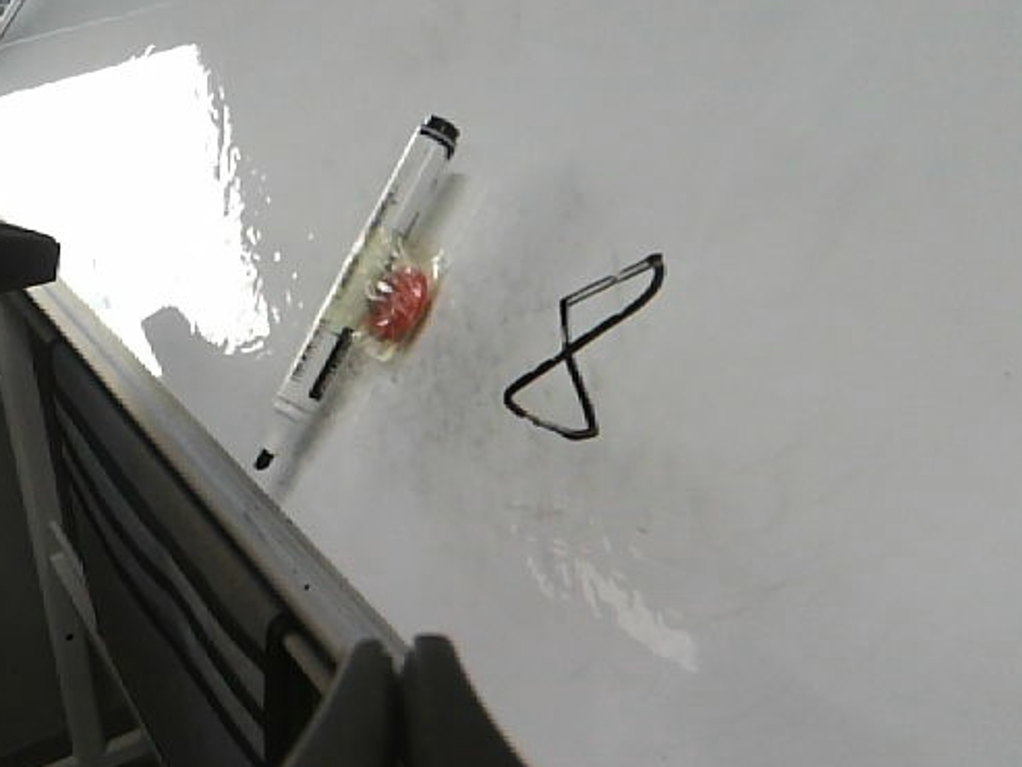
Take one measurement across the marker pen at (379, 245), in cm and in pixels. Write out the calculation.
Physical size ≈ 13.9 cm
Endpoints: (260, 469), (447, 120)
Size in the image = sqrt((447 - 260)^2 + (469 - 120)^2) = 396 px
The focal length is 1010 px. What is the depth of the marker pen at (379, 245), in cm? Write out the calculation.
Distance from the camera = focal length * physical size / size in the image = 1010 * 13.9 / 396 = 35.5 cm
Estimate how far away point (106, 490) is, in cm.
67.0
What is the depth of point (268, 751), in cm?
42.5
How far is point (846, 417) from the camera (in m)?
0.245
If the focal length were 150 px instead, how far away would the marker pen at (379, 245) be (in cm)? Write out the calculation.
Distance from the camera = focal length * physical size / size in the image = 150 * 13.9 / 396 = 5.3 cm
